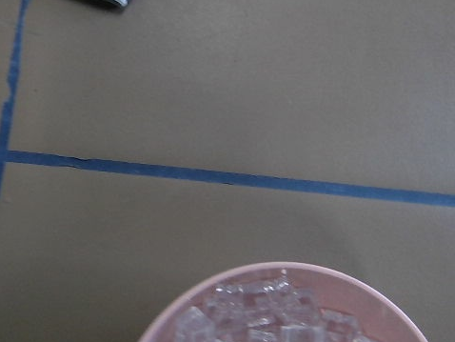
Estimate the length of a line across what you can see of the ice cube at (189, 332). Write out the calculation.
True size ≈ 2.7 cm
Edge pixels: (176, 331), (214, 334)
Apparent size = √((214 − 176)² + (334 − 331)²) = 38 px
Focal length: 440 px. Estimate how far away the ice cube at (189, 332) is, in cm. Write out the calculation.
Depth = focal length × true size / apparent size = 440 × 2.7 / 38 = 31.3 cm
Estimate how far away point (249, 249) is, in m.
0.36
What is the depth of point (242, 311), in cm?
31.2
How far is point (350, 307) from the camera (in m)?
0.30
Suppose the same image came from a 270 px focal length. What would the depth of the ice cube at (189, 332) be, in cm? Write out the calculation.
Depth = focal length × true size / apparent size = 270 × 2.7 / 38 = 19.2 cm
